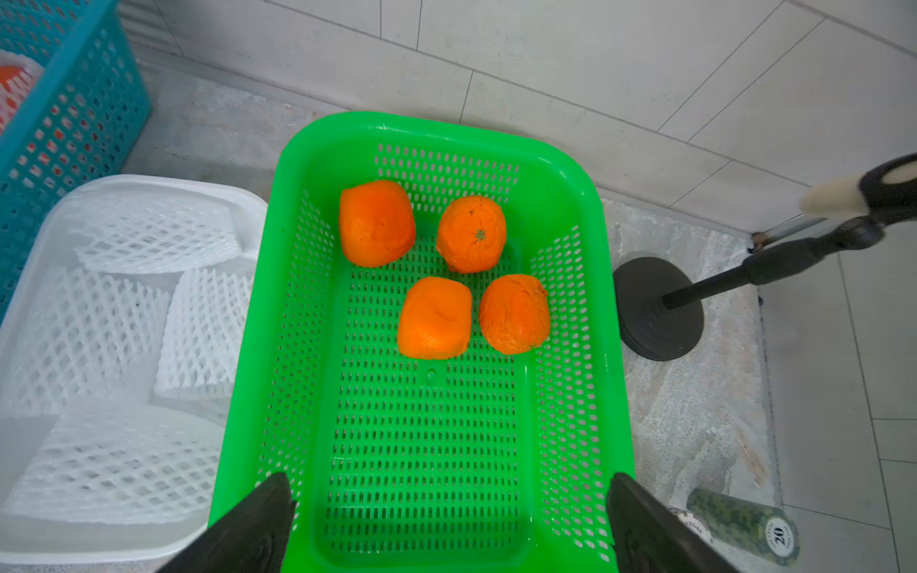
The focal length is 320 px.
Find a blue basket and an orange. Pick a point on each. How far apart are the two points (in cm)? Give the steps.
Blue basket: pixel (71, 132), depth ≈ 25.3 cm
Orange: pixel (434, 323), depth ≈ 26.4 cm
Gap across the image ≈ 31.8 cm
Depth gap = 26.4 − 25.3 = 1.1 cm
Straight-line distance = √(gap across the image² + depth gap²) = √(31.8² + 1.1²) = 31.8 cm
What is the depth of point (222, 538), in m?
0.069
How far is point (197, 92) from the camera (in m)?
0.360
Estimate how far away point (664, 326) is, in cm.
36.1
